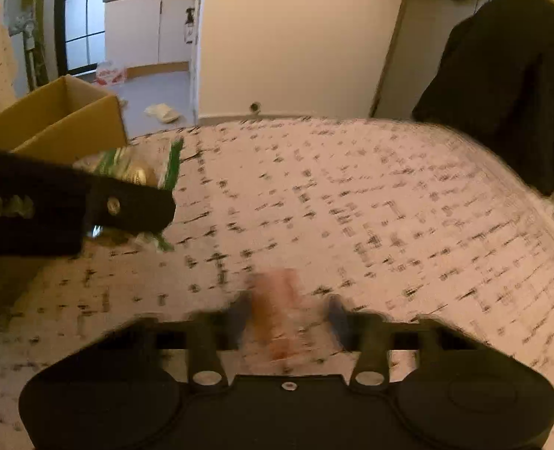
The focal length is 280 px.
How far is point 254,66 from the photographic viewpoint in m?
1.062

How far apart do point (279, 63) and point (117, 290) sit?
119.7 cm

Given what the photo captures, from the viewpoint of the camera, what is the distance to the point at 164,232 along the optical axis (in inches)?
7.62

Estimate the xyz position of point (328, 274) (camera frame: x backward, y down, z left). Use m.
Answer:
(-0.177, 0.032, -0.033)

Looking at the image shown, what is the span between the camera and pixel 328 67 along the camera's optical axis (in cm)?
114.0

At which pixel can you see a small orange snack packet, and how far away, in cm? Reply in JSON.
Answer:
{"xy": [277, 314], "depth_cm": 15.5}

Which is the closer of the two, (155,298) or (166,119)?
(155,298)

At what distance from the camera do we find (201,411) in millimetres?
45

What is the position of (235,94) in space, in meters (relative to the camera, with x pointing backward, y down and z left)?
(-1.138, -0.583, 0.189)

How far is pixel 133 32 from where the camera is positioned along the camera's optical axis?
5.185 ft

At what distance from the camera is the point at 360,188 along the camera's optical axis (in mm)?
245

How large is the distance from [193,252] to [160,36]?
231.8 centimetres

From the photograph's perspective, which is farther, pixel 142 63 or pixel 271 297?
pixel 142 63

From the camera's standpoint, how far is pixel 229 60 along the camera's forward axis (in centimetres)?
101.2

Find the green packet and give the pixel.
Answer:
(133, 169)

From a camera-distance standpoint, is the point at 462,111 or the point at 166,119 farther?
the point at 166,119

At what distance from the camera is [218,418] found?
0.044 m

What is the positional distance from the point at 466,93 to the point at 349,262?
1.346 feet

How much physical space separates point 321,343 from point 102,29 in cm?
305.1
